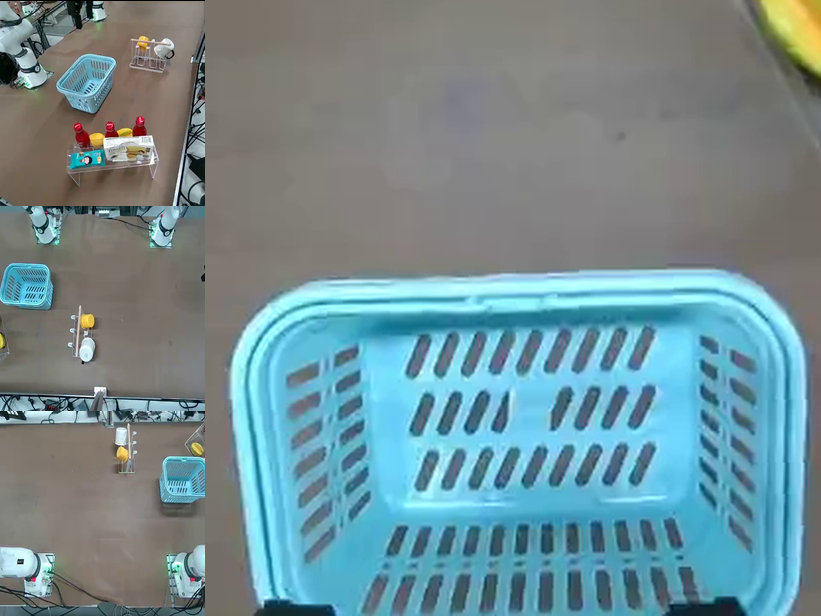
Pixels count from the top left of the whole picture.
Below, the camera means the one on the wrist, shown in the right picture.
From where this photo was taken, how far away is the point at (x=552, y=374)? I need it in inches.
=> 23.6 in.
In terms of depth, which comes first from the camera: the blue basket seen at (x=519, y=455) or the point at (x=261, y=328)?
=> The point at (x=261, y=328).
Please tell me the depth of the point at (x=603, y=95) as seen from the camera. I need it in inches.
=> 22.8 in.
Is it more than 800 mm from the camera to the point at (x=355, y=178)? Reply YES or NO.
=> NO.
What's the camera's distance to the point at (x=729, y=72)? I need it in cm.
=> 57.0 cm.
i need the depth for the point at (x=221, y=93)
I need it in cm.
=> 59.9 cm.
